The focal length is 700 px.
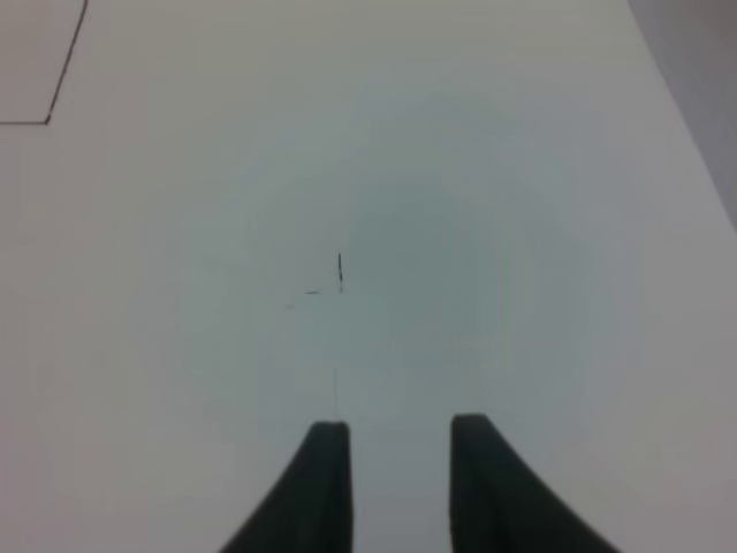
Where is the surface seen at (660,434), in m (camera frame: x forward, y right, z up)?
(0.405, 0.165, -0.090)

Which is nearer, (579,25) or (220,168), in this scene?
(220,168)

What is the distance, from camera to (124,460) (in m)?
0.37

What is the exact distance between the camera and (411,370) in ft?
1.36

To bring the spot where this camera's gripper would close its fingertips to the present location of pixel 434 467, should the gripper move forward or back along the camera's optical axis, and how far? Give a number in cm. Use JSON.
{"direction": "forward", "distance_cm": 25.9}

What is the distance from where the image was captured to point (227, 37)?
0.59 meters

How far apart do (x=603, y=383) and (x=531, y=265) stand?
0.09 metres

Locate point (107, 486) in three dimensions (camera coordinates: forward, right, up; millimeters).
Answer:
(359, -133, -106)

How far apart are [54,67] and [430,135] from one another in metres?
0.30

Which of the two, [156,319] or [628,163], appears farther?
[628,163]

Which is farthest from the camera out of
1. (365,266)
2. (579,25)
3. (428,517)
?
(579,25)

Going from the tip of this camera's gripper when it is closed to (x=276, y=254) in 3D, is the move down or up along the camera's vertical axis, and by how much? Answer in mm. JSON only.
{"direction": "up", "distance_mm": 45}

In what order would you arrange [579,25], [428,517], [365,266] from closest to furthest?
[428,517] < [365,266] < [579,25]

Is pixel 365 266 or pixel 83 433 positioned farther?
pixel 365 266

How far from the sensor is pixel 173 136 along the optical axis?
0.52m

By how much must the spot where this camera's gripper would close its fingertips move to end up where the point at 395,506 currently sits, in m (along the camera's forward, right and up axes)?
(0.245, 0.010, -0.089)

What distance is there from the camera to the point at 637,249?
1.609ft

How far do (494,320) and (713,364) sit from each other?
0.447 ft

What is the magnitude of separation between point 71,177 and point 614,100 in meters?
0.43

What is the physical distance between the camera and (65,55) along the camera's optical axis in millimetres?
561

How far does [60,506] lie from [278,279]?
175mm

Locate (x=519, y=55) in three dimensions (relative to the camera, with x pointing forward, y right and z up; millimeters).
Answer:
(616, 130, 193)

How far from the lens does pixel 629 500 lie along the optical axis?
8.8cm

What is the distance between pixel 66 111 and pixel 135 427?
268 millimetres

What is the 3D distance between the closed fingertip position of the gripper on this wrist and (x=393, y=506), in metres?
0.26

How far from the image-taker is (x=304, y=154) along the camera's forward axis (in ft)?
1.70

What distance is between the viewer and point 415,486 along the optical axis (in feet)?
1.22
